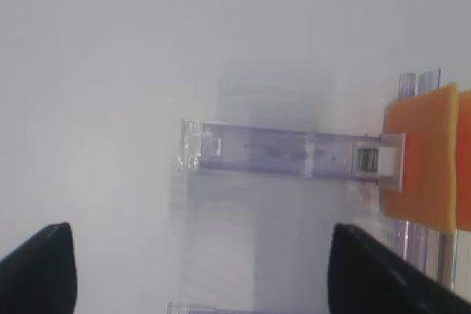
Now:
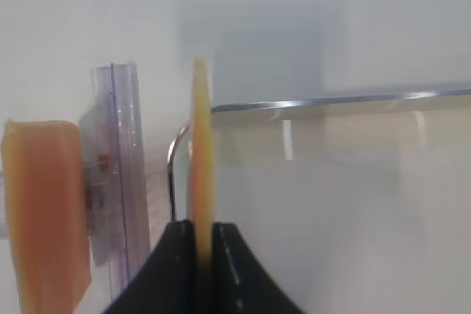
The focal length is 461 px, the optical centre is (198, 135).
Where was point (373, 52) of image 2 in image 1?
out of view
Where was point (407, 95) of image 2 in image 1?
out of view
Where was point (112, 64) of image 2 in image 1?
[417, 74]
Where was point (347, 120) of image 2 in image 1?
out of view
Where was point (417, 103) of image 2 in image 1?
out of view
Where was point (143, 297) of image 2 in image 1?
on the gripper
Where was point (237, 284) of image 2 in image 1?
on the gripper
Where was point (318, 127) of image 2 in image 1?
out of view
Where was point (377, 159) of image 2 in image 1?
out of view
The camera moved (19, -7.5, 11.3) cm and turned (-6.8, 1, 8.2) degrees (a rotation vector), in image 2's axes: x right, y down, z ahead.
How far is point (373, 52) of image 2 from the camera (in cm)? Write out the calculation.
Same point in image 1: out of view, so can't triangulate
Depth ≈ 23.4 cm
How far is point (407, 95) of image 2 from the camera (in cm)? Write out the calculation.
Same point in image 1: out of view, so can't triangulate
Depth ≈ 23.5 cm
